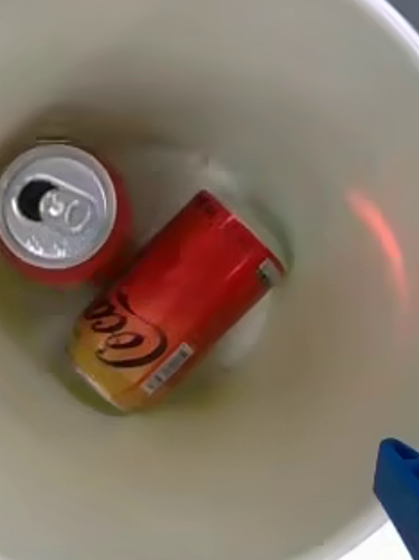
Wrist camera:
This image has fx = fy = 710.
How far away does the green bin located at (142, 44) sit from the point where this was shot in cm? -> 27.5 centimeters
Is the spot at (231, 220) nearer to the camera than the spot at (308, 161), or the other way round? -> the spot at (308, 161)
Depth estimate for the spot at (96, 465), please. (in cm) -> 30.0 centimeters
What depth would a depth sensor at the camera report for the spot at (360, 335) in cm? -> 28.3 centimeters
